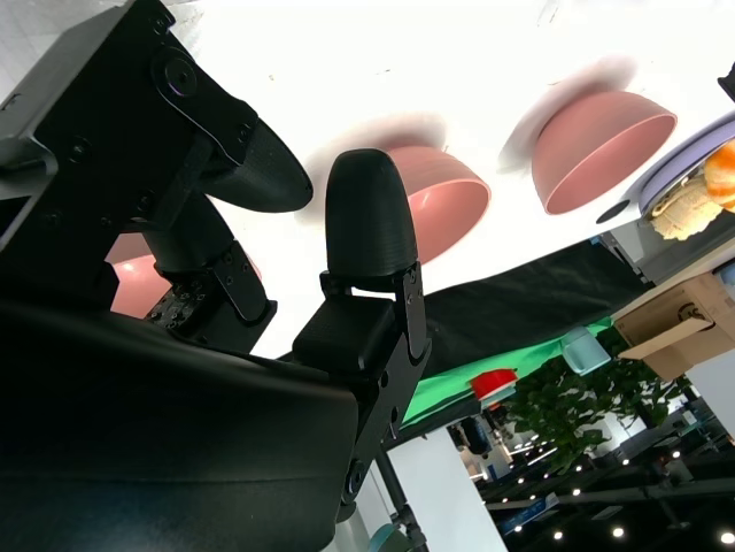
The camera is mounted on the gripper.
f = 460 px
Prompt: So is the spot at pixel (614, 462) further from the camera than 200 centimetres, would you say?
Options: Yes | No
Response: Yes

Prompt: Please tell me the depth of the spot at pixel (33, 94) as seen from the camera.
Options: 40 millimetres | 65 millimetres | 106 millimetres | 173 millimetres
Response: 65 millimetres

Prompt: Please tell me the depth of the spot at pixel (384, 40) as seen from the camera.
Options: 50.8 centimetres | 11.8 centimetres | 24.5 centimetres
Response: 24.5 centimetres

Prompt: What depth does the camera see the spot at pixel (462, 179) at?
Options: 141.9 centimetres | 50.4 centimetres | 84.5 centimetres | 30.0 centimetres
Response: 30.0 centimetres

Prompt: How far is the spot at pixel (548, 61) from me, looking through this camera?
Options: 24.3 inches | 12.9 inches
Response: 12.9 inches

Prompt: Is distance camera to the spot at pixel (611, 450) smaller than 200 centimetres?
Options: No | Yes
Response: No

